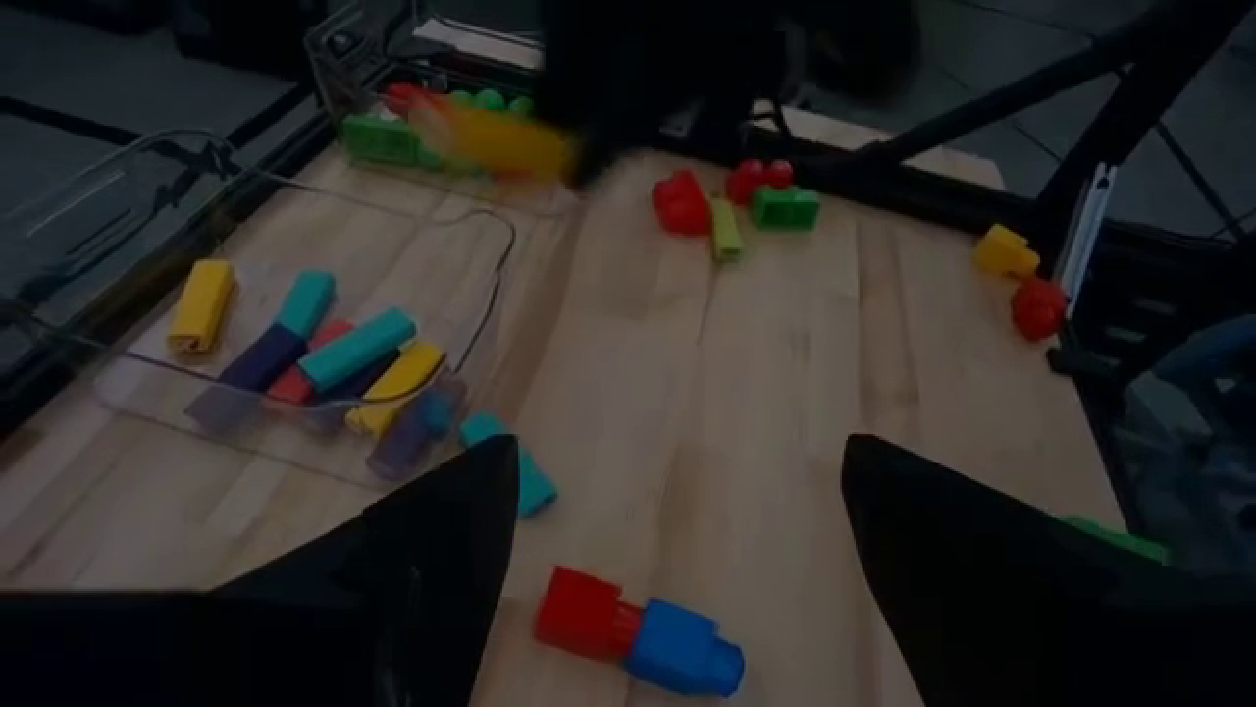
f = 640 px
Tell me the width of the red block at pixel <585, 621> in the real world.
The red block at pixel <585, 621>: about 5.1 cm.
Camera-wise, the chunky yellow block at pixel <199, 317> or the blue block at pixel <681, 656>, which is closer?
It's the blue block.
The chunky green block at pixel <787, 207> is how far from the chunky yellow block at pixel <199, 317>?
Roughly 49.9 cm.
